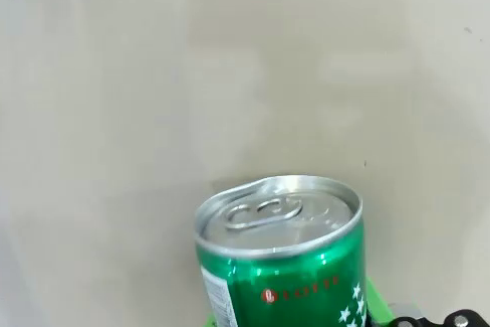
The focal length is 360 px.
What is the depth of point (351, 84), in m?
0.118
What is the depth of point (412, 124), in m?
0.124
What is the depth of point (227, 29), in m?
0.111
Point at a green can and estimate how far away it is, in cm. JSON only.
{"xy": [279, 238], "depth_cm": 9.8}
